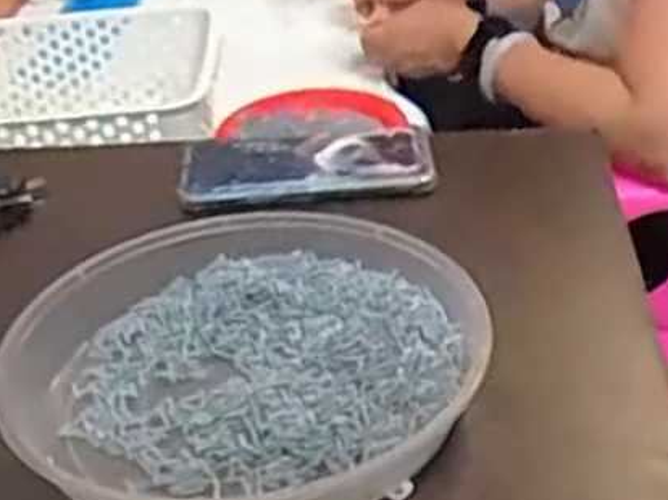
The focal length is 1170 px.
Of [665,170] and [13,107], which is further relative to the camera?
[13,107]

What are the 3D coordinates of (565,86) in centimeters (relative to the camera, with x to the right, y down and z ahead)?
(21.1, -14.9, 105.9)

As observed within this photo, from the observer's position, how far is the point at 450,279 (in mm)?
613

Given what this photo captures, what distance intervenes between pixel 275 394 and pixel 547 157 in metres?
0.296

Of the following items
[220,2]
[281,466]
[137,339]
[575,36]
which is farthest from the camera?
[220,2]

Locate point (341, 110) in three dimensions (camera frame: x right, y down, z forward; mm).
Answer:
(7, -128, 1065)

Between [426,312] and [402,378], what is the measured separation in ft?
0.159

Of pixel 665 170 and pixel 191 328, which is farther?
pixel 665 170

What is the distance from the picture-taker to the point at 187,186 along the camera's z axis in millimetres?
760

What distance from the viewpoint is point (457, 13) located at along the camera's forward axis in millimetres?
1134

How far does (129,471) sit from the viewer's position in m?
0.542

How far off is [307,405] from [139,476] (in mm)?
85

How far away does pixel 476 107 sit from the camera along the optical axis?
1.073 metres

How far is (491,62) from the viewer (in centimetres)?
104.3

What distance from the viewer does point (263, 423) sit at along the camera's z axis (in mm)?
555

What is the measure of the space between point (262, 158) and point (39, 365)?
230 mm

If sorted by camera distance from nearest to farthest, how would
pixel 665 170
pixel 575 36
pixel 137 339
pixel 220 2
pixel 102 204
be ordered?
pixel 137 339, pixel 102 204, pixel 665 170, pixel 575 36, pixel 220 2

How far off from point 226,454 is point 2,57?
0.640 meters

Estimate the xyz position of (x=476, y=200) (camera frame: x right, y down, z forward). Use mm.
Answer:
(90, -31, 730)

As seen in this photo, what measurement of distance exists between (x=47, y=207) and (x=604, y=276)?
379mm

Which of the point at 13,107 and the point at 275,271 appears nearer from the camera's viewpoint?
the point at 275,271

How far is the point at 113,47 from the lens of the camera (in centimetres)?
105.8

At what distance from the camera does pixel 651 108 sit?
944 mm
